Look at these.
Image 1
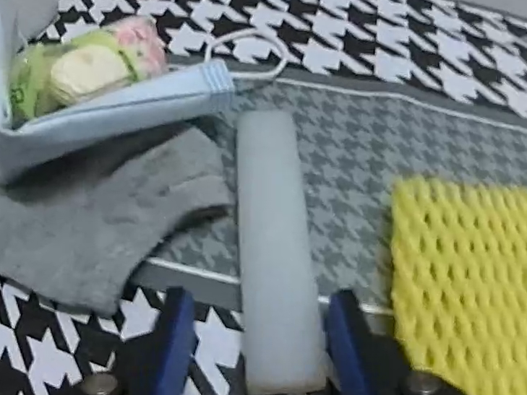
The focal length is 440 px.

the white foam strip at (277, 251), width 0.023 meters
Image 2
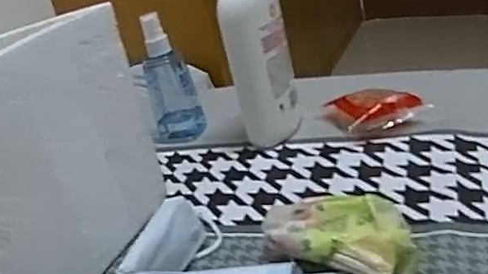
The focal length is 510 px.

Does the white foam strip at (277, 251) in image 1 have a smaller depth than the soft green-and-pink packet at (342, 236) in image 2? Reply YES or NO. YES
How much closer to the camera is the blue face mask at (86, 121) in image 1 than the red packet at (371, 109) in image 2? 0.271 meters
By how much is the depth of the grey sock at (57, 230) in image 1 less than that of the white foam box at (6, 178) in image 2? 0.104 meters
